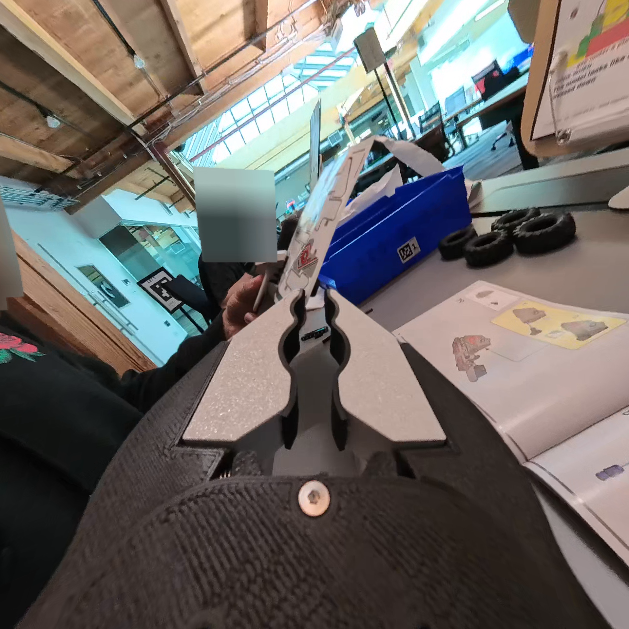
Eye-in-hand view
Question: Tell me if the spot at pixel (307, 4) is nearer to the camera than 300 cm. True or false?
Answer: false

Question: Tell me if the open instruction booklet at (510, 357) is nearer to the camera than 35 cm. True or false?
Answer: true

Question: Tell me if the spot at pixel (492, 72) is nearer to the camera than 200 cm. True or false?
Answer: false

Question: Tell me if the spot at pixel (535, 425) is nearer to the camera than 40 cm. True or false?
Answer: true

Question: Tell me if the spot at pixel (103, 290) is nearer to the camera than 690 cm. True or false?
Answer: true

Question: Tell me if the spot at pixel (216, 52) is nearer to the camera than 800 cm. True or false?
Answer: true

